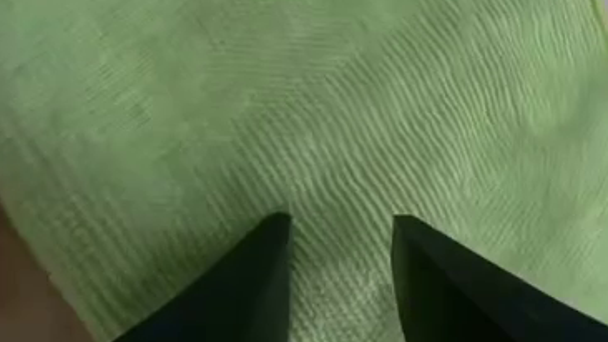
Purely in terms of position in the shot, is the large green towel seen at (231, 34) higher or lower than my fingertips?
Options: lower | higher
higher
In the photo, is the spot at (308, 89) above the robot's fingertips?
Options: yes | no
yes
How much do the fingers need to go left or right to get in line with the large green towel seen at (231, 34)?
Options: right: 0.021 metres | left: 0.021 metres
left: 0.021 metres
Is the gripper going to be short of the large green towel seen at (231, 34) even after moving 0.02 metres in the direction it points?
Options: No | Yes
No
